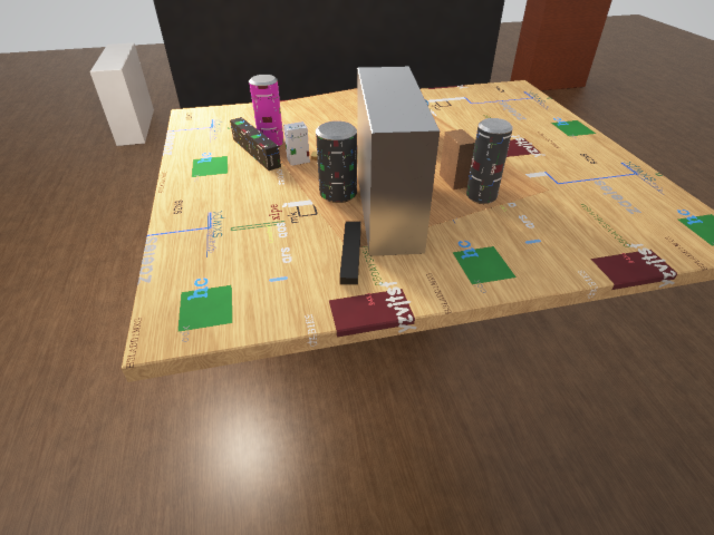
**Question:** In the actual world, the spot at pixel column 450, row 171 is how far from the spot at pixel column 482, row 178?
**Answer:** 8 cm

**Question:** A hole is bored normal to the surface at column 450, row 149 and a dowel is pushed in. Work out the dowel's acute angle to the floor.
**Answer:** 0 degrees

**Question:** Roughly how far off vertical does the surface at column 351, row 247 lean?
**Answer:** 90 degrees

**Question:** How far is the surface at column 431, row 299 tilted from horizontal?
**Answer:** 0 degrees

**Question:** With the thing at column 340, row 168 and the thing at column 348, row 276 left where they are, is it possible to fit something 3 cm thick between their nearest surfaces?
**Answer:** Yes

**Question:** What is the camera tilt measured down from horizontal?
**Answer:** 41 degrees

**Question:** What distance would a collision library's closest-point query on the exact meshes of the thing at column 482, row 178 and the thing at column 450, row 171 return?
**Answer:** 1 cm

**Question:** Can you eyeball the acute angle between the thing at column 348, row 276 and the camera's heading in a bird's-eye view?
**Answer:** 2 degrees

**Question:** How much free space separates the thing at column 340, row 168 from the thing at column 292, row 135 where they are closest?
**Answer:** 10 cm

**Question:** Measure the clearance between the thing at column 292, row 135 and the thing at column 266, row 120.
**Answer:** 5 cm

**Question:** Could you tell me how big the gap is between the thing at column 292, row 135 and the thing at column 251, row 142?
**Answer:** 2 cm

